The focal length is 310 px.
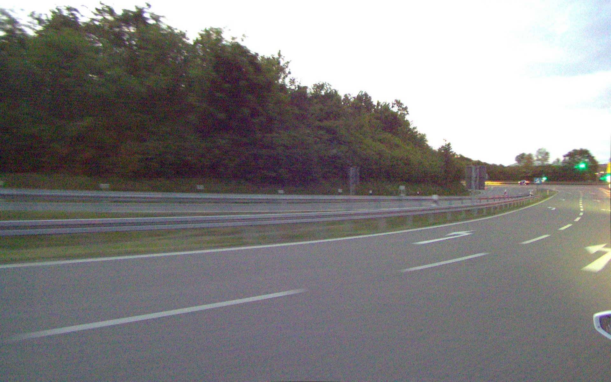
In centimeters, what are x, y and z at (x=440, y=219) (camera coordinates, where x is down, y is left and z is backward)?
(140, -732, -1729)

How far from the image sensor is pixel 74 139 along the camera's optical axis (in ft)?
66.0

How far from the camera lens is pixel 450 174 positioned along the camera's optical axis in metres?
57.0

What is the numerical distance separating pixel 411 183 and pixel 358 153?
47.4ft

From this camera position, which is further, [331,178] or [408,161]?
[408,161]

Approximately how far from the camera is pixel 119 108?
68.6 feet

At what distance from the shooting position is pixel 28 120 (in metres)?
19.3

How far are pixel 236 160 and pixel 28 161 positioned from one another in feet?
41.9

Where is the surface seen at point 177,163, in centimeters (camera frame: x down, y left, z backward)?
(-204, 933, -2236)

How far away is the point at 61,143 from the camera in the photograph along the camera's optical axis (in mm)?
19959

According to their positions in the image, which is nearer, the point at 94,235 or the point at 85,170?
the point at 94,235

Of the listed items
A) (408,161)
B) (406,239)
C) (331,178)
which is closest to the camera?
(406,239)

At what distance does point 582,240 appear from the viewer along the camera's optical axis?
1039cm

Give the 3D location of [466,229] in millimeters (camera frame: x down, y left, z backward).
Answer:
(1438, -6600, -13044)

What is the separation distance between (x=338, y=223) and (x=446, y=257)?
626cm

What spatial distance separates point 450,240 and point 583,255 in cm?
316

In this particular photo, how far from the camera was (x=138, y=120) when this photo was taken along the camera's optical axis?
22873mm

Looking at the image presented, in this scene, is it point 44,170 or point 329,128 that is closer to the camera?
point 44,170

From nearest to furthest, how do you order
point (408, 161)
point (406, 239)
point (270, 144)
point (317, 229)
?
point (406, 239) < point (317, 229) < point (270, 144) < point (408, 161)

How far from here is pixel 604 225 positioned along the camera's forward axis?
599 inches

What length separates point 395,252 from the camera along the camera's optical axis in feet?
26.1

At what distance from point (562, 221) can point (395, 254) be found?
588 inches

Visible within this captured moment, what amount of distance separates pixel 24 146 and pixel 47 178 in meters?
2.49
